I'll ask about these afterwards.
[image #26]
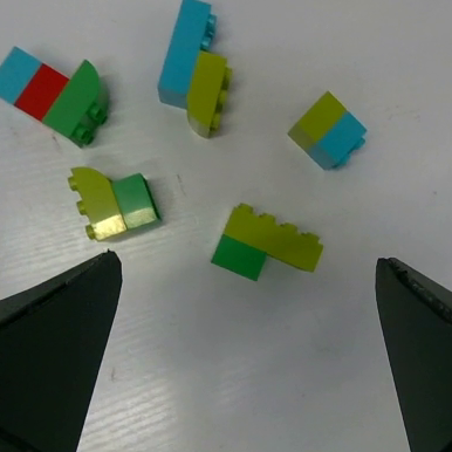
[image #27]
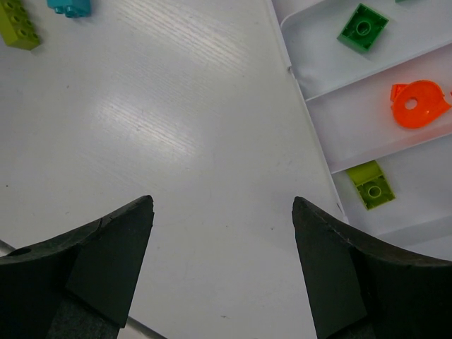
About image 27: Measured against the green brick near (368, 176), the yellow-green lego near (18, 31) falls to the left in the image.
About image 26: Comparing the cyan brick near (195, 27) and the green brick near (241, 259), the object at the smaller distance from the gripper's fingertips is the green brick.
